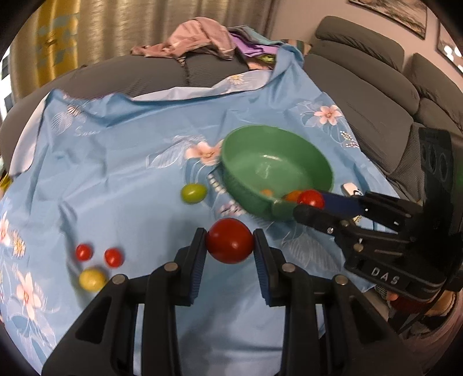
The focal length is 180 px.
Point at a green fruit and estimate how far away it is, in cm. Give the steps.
Location: (193, 193)
Edge pixels: (194, 183), (194, 203)
Size in pixels = 203 - 183 = 20 px
True size ≈ 3.2 cm
Depth = focal length * true size / size in pixels = 180 * 3.2 / 20 = 28.8 cm
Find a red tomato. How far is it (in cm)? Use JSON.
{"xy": [229, 239], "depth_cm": 10.4}
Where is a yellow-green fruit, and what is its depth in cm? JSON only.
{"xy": [92, 280], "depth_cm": 15.1}
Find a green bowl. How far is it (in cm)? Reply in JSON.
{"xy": [261, 157], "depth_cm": 38.0}
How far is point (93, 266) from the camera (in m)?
0.184
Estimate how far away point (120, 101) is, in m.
0.399
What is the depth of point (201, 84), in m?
0.554
